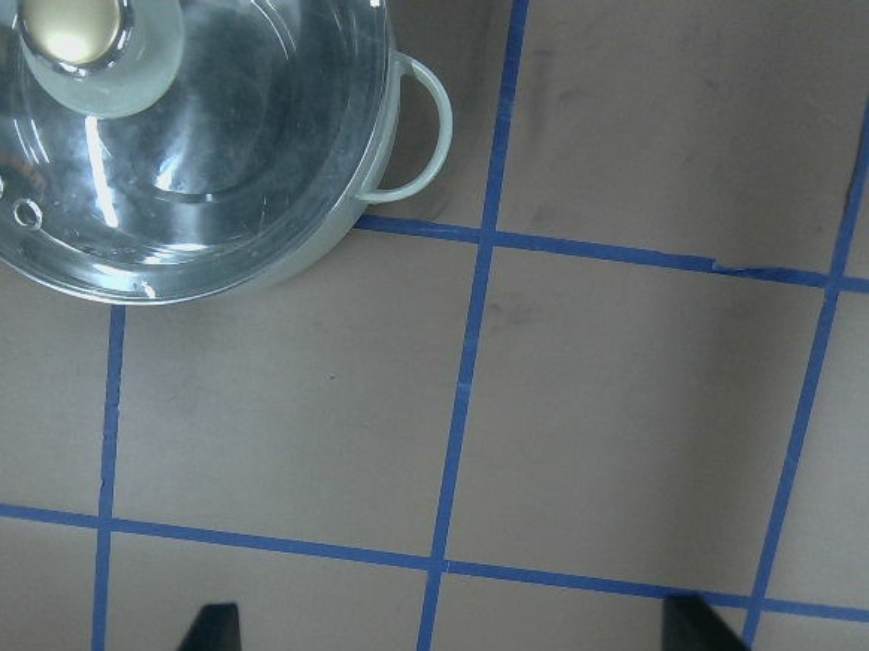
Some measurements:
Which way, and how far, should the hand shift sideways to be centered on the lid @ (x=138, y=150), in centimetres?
left: 15.1 centimetres

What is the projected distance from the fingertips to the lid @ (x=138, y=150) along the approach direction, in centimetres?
about 22.6 centimetres

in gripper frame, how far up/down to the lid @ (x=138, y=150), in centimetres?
up: 15.0 centimetres

